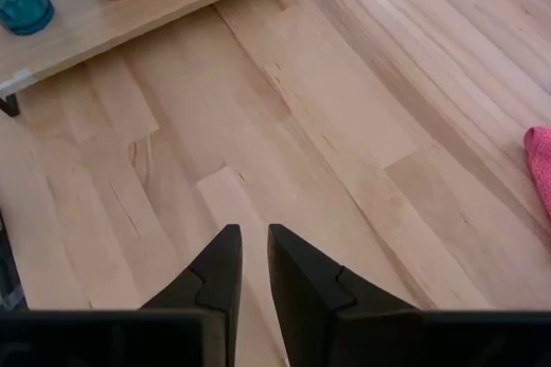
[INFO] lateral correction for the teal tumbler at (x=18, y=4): Left
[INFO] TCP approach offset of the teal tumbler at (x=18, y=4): 31 cm
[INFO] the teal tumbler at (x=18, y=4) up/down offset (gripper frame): 10 cm up
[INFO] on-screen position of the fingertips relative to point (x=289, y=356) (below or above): Above
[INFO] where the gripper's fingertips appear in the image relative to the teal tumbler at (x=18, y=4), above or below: Below
